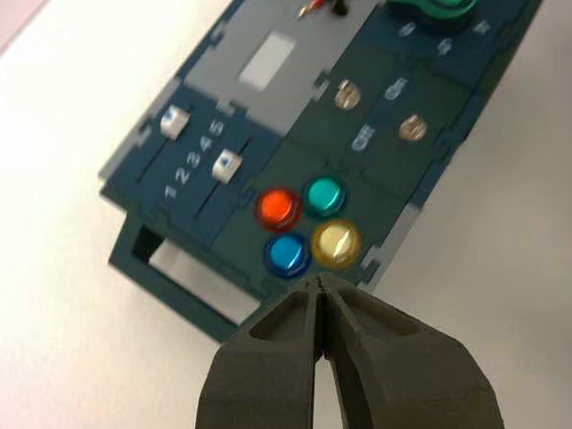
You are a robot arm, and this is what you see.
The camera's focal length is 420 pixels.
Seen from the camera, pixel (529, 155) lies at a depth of 37.1 cm.
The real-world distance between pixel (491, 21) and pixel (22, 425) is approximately 50.9 cm.
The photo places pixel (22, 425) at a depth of 36.3 cm.
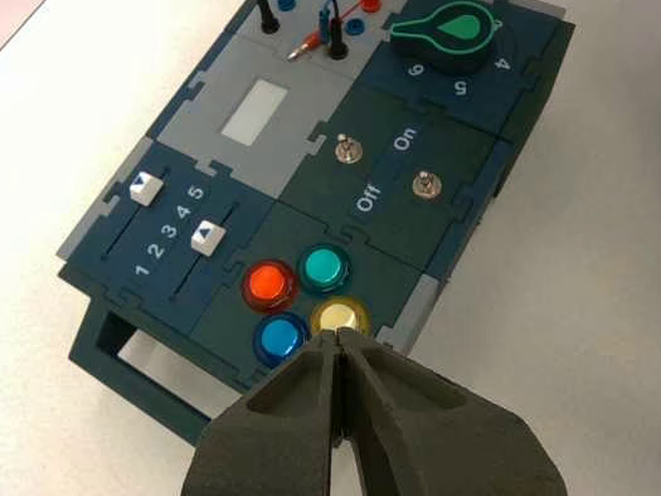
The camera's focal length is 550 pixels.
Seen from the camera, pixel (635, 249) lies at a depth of 39.6 cm.
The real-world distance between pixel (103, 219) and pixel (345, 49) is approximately 19.7 cm.
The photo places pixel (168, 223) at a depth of 34.1 cm.
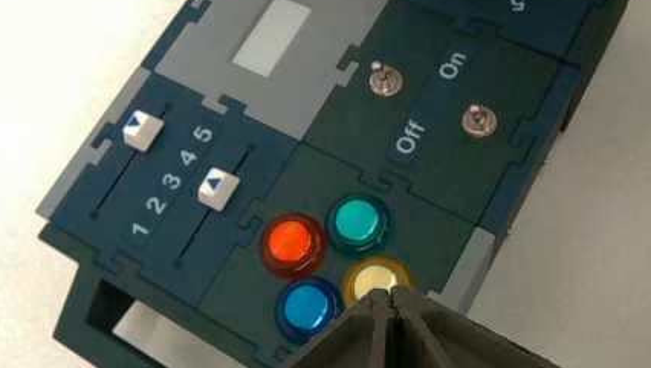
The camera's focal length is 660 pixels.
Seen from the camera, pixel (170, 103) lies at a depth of 36.7 cm.
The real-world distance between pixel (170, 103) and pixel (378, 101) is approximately 11.4 cm.
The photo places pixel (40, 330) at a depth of 42.5 cm.
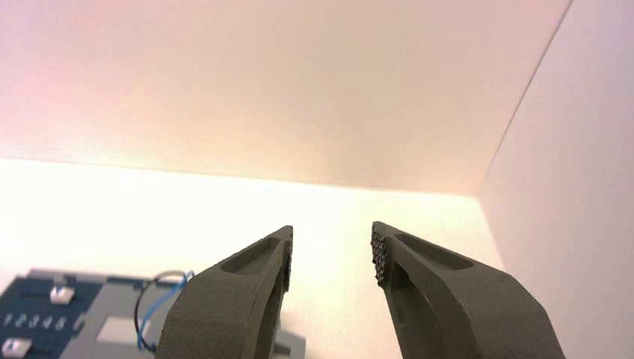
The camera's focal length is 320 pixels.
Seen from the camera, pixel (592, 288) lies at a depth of 34.9 cm.
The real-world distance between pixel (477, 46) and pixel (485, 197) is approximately 26.5 cm.
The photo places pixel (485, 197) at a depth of 56.5 cm.
